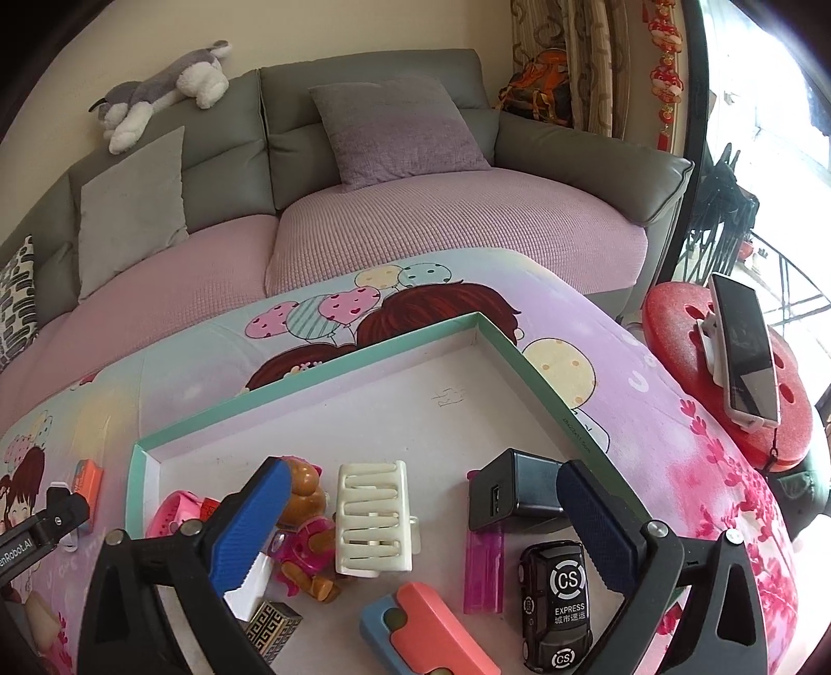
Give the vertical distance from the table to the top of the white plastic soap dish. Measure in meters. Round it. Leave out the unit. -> 0.05
